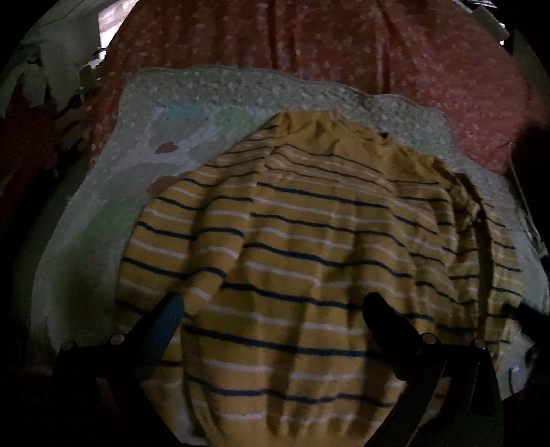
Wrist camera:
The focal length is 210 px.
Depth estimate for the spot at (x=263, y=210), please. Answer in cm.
Approximately 19.9 cm.
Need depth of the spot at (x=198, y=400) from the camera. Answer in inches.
Approximately 4.1 in.
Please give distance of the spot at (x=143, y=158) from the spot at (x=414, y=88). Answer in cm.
Approximately 55.4 cm.
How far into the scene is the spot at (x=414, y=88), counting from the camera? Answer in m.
Approximately 0.302 m.
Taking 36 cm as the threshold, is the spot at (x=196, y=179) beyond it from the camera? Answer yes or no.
No.
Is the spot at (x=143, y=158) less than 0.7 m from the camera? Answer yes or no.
Yes.
